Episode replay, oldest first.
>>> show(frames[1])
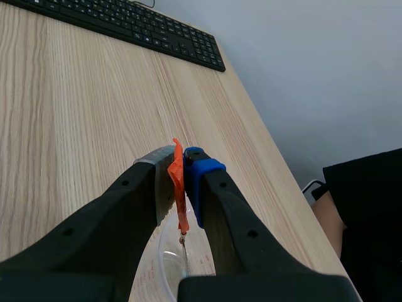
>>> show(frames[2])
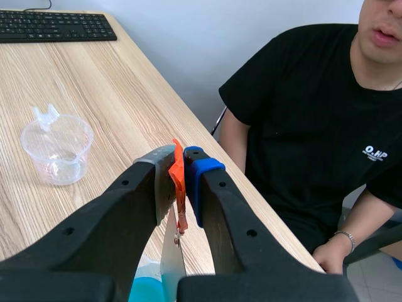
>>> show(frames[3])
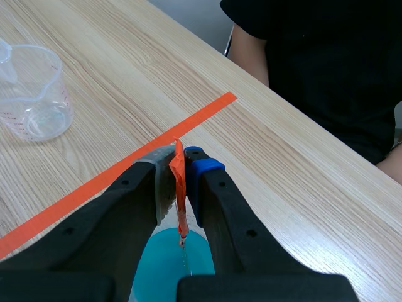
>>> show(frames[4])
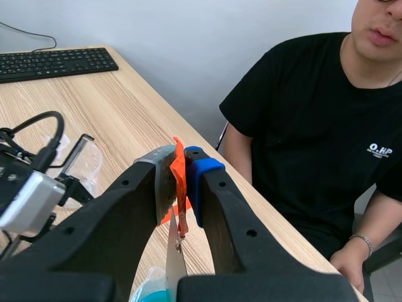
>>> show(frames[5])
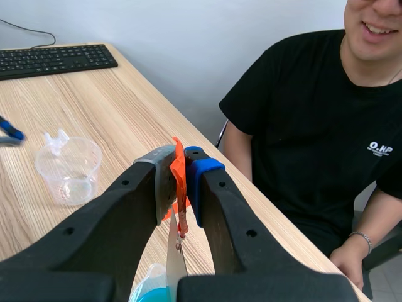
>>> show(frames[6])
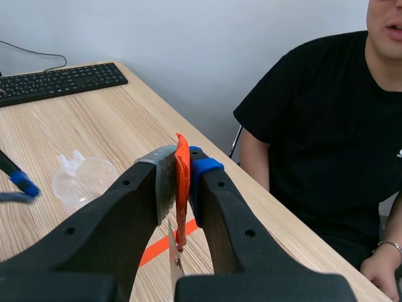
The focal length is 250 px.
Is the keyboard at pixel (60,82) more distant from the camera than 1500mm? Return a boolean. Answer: false
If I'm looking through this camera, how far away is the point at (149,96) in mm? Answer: roughly 726mm
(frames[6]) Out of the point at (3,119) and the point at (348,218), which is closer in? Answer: the point at (3,119)
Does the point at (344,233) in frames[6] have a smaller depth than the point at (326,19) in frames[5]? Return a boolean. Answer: true
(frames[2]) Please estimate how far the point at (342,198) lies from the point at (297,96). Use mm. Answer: roughly 351mm
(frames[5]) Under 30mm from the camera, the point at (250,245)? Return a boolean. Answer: false
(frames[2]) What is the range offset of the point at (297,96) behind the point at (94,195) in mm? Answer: roughly 161mm
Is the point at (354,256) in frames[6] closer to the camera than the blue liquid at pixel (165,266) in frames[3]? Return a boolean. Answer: false
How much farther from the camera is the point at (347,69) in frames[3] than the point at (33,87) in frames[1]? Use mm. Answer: 203mm
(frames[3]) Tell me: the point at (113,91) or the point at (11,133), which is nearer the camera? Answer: the point at (11,133)
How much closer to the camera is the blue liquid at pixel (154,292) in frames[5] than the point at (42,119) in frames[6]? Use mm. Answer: 242mm
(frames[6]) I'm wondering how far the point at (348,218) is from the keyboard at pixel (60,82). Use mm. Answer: roughly 859mm
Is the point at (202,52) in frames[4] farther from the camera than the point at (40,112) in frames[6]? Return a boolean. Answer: true
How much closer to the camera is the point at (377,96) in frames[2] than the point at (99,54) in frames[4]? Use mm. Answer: 254mm
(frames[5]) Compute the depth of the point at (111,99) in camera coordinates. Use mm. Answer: roughly 634mm
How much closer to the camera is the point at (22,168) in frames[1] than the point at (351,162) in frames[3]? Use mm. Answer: 134mm
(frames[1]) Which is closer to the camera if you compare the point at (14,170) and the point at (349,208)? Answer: the point at (14,170)
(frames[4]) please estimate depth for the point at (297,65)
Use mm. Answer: roughly 578mm
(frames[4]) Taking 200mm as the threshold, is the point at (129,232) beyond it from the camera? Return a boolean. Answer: false
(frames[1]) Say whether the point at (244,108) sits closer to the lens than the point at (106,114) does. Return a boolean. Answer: false
